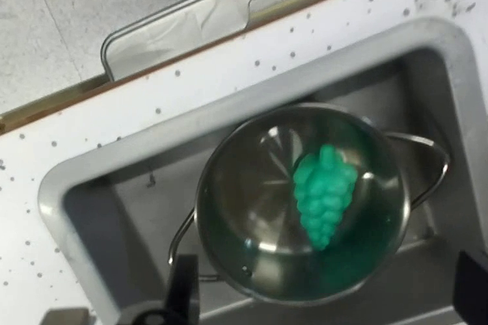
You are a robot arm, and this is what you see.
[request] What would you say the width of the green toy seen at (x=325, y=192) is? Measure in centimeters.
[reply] Edge to edge, the green toy seen at (x=325, y=192) spans 3.6 cm.
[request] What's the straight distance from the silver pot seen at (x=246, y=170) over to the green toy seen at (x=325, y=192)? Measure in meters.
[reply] Going straight from the silver pot seen at (x=246, y=170) to the green toy seen at (x=325, y=192) covers 0.051 m.
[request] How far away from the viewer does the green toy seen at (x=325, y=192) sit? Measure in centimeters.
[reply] The distance from the camera to the green toy seen at (x=325, y=192) is 28.7 cm.
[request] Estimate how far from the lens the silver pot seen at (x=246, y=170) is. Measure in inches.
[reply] The silver pot seen at (x=246, y=170) lies at roughly 11.8 in from the camera.
